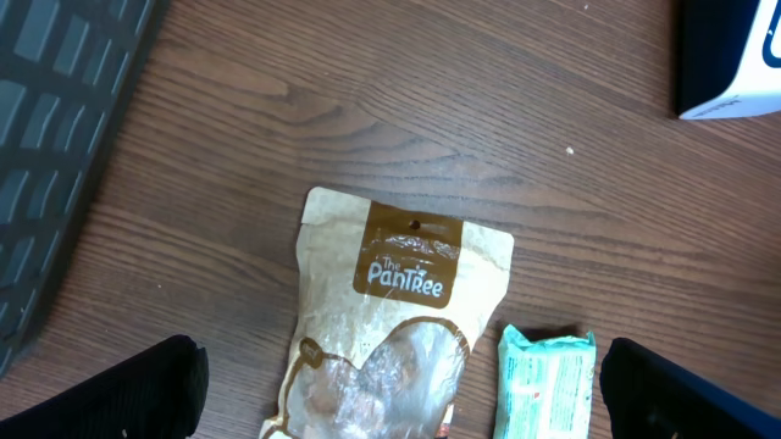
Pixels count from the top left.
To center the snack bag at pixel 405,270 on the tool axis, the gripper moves 0.9 cm right and 7.7 cm down.
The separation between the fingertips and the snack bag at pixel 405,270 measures 17.5 cm.
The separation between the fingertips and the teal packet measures 23.6 cm.
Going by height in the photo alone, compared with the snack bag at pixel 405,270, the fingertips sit lower.
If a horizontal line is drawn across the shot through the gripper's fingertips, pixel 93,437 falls below it.
